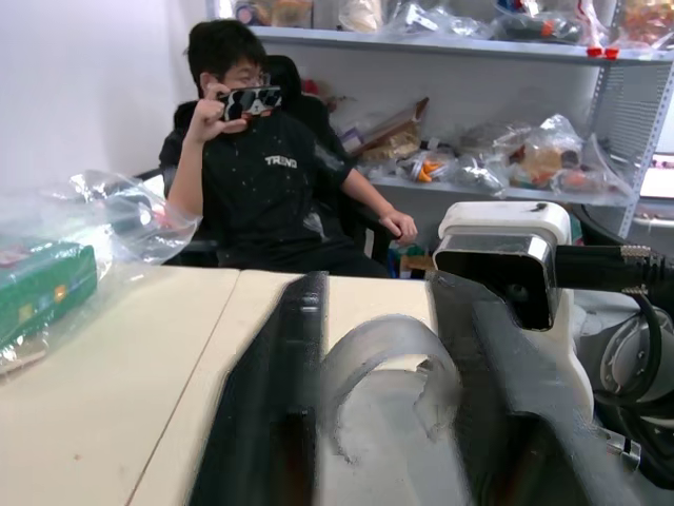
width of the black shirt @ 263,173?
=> roughly 36 centimetres
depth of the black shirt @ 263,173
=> roughly 101 centimetres
